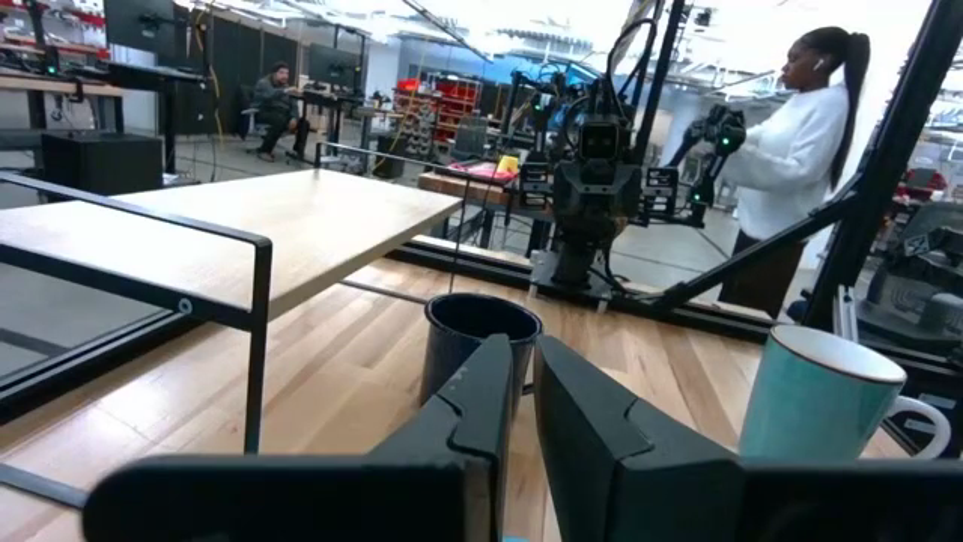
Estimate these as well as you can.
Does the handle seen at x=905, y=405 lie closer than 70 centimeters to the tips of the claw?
yes
